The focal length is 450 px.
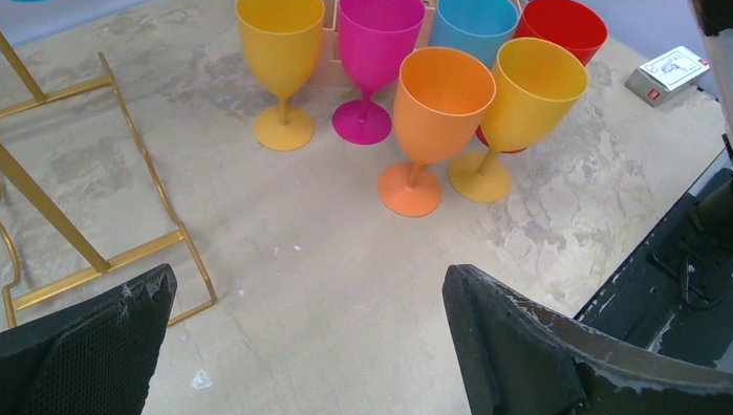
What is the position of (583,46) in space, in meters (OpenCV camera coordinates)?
(0.223, -0.166, 0.470)

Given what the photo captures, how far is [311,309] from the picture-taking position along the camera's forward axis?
42.9 cm

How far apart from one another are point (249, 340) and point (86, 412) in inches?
12.82

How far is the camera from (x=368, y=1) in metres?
0.457

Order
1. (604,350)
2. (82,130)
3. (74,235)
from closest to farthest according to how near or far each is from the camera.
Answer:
(604,350) < (74,235) < (82,130)

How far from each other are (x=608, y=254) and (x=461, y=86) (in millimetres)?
258

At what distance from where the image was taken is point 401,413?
39.1 centimetres

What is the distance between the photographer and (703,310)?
47.3 centimetres

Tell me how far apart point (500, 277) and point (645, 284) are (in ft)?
0.506

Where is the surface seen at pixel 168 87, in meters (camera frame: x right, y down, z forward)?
(-0.255, -0.154, 0.561)

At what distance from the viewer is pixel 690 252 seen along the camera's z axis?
1.634ft

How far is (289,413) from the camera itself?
1.244ft

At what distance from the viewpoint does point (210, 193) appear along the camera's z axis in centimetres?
48.4

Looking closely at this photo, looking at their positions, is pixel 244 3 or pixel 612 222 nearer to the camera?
pixel 244 3

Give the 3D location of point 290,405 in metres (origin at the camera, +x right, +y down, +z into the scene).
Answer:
(-0.065, 0.168, 0.383)

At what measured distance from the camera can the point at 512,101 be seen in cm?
39.8

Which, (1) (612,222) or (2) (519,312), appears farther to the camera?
(1) (612,222)

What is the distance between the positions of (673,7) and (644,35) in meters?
0.058

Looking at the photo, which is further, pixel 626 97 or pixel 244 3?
pixel 626 97

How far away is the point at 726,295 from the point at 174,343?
0.550 meters

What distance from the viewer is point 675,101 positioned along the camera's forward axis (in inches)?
26.14

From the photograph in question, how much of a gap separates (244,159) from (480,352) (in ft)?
1.429

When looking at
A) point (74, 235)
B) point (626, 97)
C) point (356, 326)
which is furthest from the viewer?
point (626, 97)
